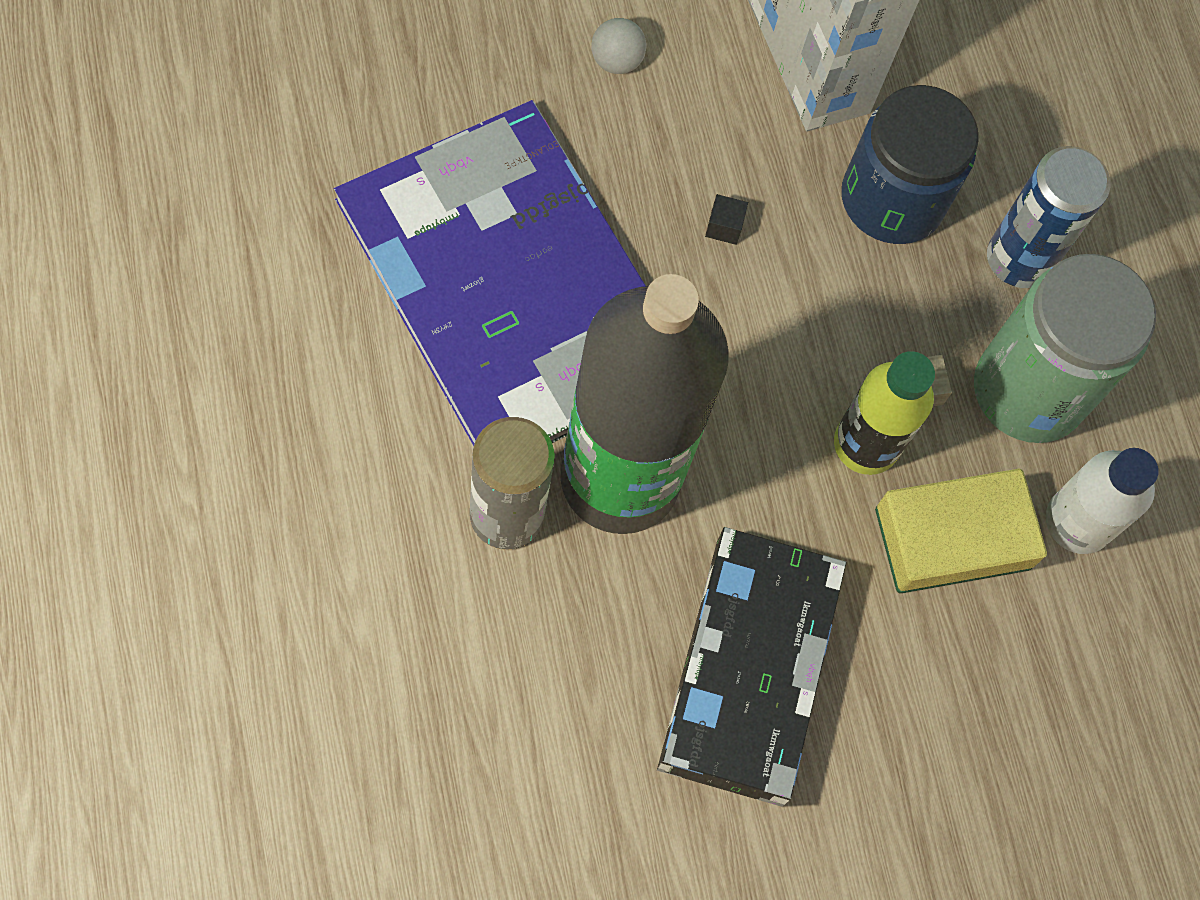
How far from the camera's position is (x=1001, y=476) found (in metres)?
1.31

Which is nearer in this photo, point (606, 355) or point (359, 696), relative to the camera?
point (606, 355)

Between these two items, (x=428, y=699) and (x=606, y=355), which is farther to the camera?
(x=428, y=699)

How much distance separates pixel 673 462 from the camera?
1.18 metres

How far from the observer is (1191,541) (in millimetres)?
1345

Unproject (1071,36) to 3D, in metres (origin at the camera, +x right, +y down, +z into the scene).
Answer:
(0.383, -0.336, 1.485)

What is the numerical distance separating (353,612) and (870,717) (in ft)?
1.21

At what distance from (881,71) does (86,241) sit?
0.61m

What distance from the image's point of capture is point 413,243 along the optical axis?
1.35 meters

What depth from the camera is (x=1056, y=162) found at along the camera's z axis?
4.230ft

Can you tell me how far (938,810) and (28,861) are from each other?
2.008 feet

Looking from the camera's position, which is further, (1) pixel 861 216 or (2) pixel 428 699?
(1) pixel 861 216

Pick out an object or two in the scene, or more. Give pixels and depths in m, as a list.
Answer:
- can (510, 482): 1.176 m
- cube (726, 219): 1.375 m

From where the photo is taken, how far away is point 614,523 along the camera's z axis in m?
1.29

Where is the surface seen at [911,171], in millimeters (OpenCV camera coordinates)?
(223, -199, 1308)

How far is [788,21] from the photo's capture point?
55.06 inches

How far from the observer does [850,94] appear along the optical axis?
139.9 centimetres

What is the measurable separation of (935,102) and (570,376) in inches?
13.05
